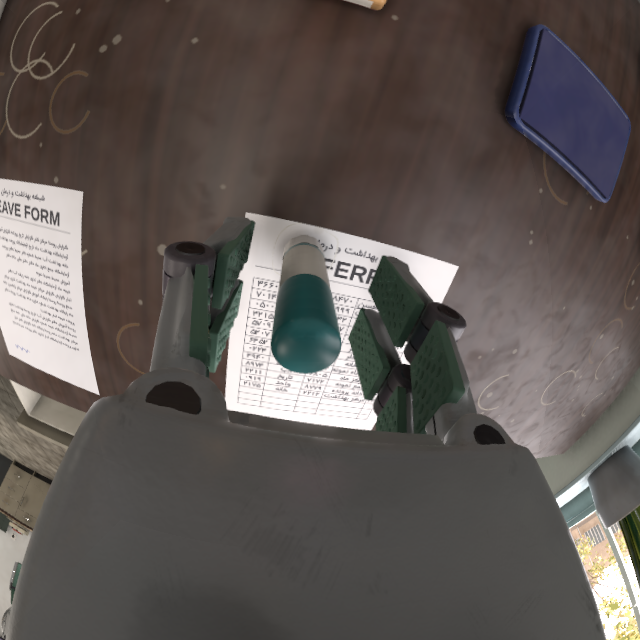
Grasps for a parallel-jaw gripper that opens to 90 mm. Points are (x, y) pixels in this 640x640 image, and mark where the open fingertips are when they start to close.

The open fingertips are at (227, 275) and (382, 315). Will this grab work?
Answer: Yes

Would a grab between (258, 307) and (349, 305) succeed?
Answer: Yes

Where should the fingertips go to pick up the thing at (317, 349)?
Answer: [[249, 305], [358, 303]]

